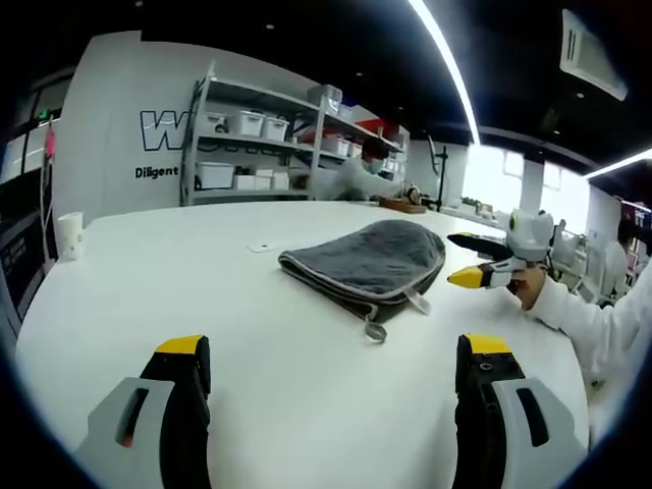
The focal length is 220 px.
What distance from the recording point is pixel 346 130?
3.352 metres

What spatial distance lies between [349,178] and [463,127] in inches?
186.99

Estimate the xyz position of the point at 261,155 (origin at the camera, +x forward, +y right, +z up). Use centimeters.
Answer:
(268.2, -93.8, 120.3)

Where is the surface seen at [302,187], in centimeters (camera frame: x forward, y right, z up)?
(322.4, -42.6, 84.9)

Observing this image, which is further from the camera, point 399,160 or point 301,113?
point 399,160

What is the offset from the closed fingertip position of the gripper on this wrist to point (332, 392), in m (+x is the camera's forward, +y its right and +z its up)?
(0.009, 0.005, -0.061)

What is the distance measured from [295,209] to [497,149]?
6.715 metres

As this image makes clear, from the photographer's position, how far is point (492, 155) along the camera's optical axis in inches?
182.06

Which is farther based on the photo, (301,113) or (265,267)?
(301,113)

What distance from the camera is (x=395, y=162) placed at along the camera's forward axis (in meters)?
4.677

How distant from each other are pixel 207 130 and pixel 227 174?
0.565 meters

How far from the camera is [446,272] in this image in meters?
0.399

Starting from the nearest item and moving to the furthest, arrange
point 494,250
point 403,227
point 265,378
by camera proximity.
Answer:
point 265,378 < point 494,250 < point 403,227

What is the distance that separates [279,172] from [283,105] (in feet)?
2.979

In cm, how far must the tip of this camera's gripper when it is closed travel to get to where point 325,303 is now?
13.6

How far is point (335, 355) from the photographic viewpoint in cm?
17.4

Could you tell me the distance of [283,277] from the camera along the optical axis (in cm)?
30.7

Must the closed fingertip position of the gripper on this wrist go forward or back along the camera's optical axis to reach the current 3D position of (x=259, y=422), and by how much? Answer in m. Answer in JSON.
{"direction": "back", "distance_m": 0.026}

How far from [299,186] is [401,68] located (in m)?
2.547

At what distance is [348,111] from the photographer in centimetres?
291.2

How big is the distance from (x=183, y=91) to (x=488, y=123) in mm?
6060

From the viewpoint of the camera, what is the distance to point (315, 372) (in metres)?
0.152

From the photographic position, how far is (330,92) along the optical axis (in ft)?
8.052

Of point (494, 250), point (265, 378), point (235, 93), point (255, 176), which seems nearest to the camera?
point (265, 378)

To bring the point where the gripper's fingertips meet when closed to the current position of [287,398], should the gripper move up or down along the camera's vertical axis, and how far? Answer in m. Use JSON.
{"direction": "down", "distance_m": 0.060}

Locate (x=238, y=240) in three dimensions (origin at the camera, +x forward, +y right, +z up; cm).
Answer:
(43.7, -19.6, 0.5)

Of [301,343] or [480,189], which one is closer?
[301,343]
